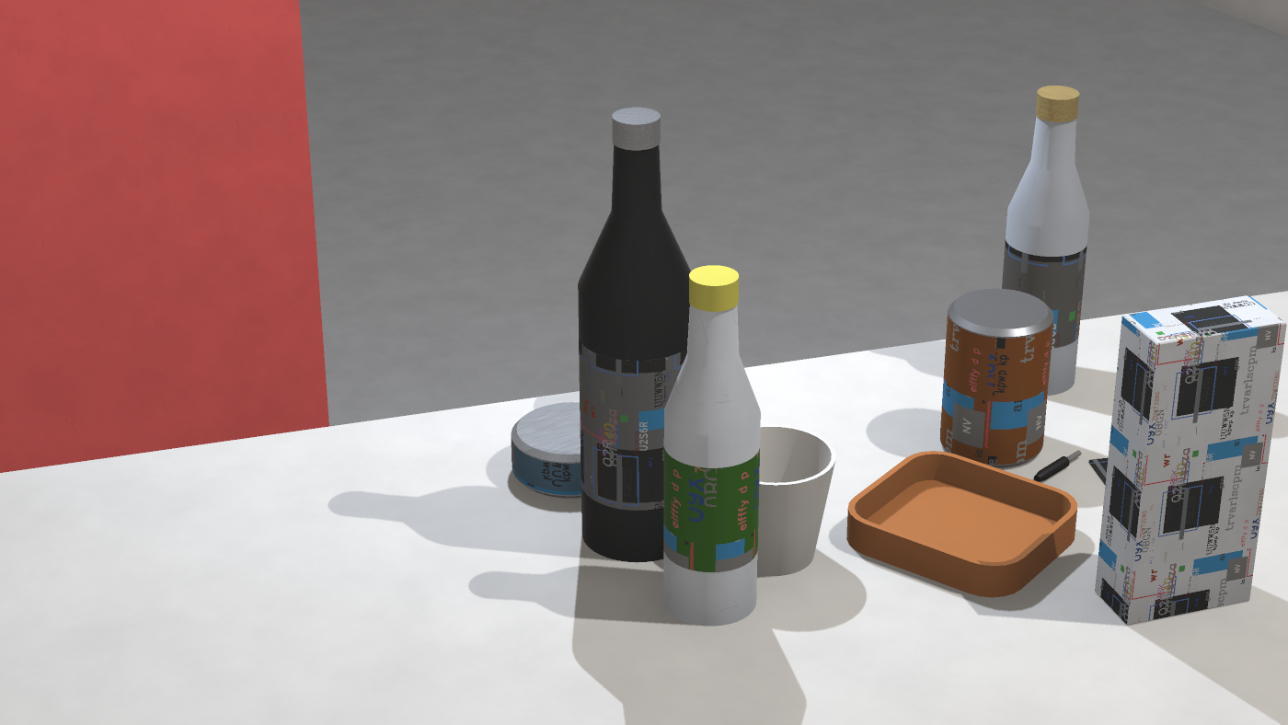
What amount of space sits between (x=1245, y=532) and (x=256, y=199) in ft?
5.53

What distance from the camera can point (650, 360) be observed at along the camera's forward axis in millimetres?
1495

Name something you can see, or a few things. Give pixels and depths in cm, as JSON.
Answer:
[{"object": "can", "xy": [996, 376], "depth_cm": 163.7}]

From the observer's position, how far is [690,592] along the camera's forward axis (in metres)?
1.49

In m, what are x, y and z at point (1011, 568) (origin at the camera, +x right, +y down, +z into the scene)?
(0.237, 0.132, 1.515)

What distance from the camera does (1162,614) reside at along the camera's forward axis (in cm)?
149.7

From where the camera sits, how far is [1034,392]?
1651mm

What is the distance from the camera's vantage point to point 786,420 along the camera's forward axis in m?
1.74

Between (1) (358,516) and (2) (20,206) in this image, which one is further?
(2) (20,206)

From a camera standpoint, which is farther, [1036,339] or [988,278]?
[988,278]

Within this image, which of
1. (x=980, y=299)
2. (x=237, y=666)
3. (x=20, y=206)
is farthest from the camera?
(x=20, y=206)

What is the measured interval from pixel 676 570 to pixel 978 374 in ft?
0.95

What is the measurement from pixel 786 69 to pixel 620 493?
3145 millimetres

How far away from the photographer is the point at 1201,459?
57.16 inches

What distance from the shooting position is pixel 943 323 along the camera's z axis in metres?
3.59

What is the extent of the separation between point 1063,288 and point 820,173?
2407 millimetres

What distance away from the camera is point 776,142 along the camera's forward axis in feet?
13.97

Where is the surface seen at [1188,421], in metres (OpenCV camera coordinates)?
(0.332, 0.036, 1.435)
